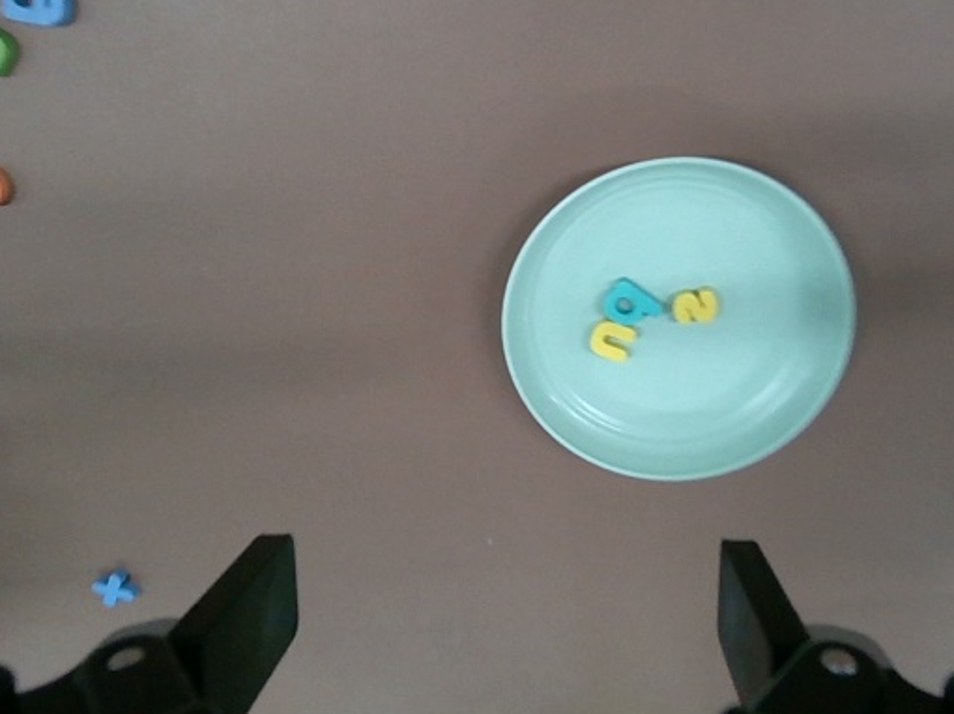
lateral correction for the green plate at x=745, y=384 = Right 0.126m
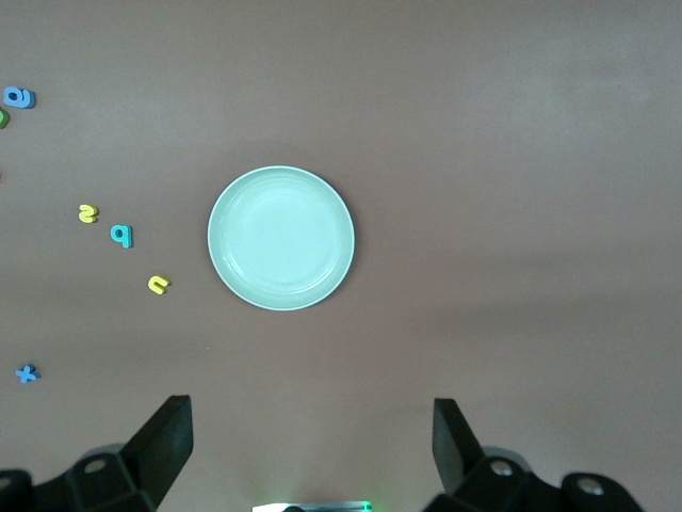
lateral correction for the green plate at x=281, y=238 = Left 0.072m
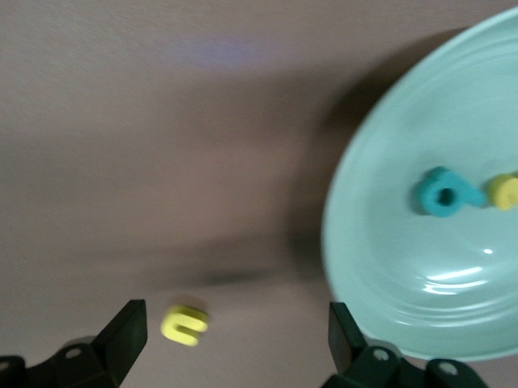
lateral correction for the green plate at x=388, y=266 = Right 0.087m
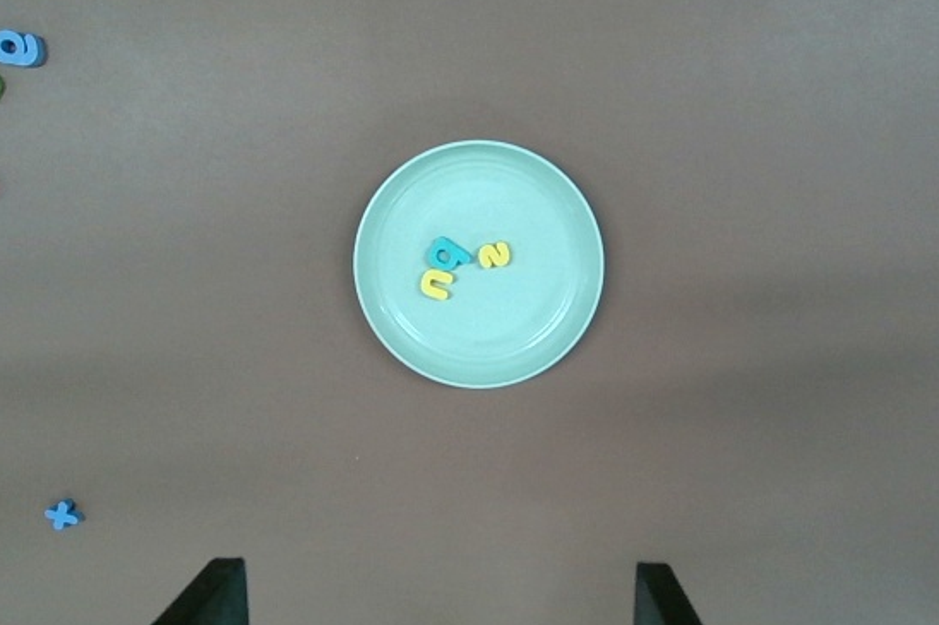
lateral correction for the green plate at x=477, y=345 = Right 0.003m
